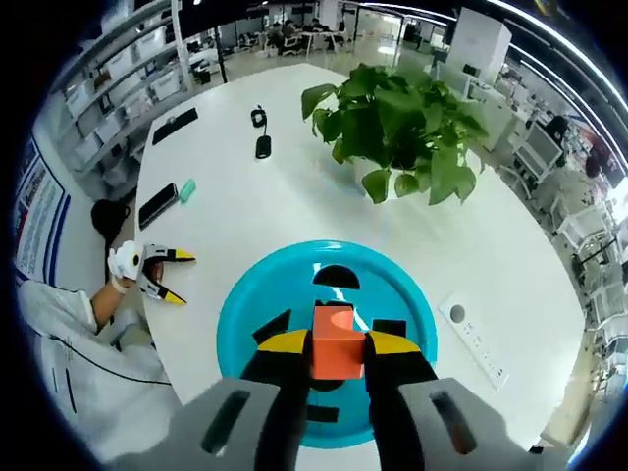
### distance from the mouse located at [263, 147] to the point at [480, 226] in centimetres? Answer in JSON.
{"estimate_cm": 66.4}

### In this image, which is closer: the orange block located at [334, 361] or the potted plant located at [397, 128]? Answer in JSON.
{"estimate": "orange block"}

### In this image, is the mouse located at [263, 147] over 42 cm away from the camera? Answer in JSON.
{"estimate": true}

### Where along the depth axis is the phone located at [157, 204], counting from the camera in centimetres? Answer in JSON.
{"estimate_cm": 43.2}

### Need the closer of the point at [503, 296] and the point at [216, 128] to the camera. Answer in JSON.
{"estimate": "point at [503, 296]"}

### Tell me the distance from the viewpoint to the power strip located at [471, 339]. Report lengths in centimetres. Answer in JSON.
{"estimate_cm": 32.9}

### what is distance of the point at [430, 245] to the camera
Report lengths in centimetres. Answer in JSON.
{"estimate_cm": 42.9}

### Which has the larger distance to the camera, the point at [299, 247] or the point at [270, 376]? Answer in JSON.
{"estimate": "point at [299, 247]"}

